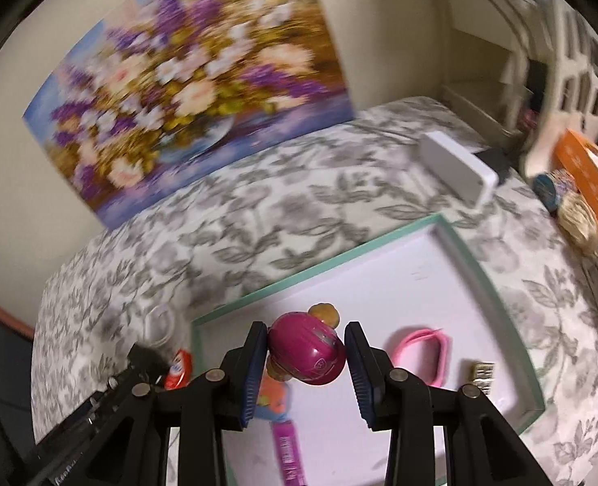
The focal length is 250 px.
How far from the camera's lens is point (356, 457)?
152 millimetres

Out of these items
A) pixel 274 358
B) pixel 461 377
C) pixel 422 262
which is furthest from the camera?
pixel 422 262

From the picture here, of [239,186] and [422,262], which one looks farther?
[239,186]

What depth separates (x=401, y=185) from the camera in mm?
297

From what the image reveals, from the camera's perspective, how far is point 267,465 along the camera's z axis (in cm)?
16.4

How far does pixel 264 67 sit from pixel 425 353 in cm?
43.1

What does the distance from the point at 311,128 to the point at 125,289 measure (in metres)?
0.417

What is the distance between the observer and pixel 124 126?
0.329 metres

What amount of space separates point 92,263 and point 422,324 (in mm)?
649

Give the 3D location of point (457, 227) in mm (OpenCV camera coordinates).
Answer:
(182, -22, 245)

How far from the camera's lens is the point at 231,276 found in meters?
0.293

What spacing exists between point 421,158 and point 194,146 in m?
0.370

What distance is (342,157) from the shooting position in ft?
1.159

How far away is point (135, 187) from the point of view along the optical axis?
0.419 meters

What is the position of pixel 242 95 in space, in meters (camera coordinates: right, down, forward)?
(-0.092, -0.241, 0.348)

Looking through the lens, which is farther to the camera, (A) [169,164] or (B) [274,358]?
(A) [169,164]

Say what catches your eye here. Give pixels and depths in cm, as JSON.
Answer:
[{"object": "white box", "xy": [459, 168], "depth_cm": 24.3}, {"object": "floral-patterned bed cover", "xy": [288, 213], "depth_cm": 32.2}, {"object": "teal-rimmed white tray", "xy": [499, 308], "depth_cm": 16.6}]

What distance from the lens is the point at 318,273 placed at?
243mm
